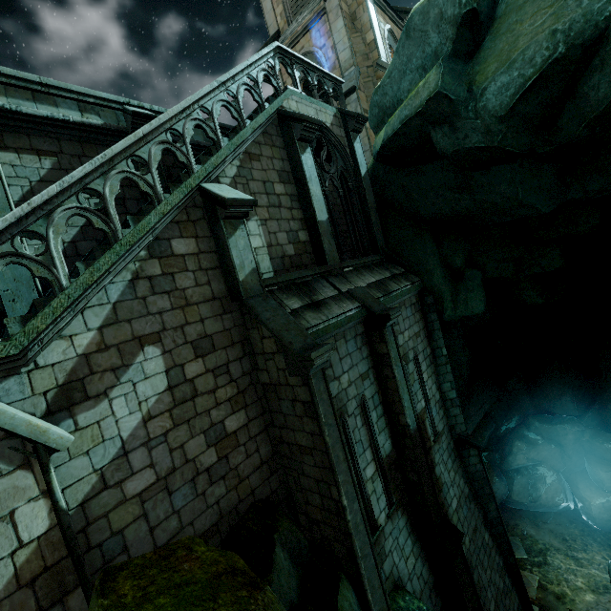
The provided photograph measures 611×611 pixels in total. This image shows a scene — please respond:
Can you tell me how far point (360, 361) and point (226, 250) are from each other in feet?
14.2

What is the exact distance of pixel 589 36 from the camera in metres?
4.76

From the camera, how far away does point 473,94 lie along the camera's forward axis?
6.32m

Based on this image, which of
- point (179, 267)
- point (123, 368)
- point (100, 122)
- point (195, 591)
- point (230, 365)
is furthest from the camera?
point (100, 122)

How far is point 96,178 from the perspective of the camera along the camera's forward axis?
16.3ft

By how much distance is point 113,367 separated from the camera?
480 centimetres

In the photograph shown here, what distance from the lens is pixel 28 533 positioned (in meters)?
3.38

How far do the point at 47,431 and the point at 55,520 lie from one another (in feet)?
3.39

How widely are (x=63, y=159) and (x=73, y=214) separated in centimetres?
348

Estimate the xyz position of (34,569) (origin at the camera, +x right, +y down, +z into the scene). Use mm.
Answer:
(-2990, 2916, 3375)

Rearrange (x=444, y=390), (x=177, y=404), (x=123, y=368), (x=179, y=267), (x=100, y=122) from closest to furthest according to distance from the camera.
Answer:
(x=123, y=368), (x=177, y=404), (x=179, y=267), (x=100, y=122), (x=444, y=390)

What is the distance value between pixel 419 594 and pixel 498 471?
1226cm

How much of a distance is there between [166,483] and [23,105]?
8.04m

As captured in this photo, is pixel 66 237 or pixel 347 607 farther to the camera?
pixel 66 237

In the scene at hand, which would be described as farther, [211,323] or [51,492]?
[211,323]

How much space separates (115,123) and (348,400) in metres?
8.93

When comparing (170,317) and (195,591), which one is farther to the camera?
(170,317)

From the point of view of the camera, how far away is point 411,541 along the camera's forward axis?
8.30m

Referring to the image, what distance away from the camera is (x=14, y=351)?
389cm

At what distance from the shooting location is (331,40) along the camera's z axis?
14359 millimetres

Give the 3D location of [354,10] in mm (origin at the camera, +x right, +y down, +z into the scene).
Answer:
(2271, -13602, 14109)

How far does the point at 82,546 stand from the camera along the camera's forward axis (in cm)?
422

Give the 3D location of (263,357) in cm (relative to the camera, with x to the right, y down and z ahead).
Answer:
(-87, 109, 638)
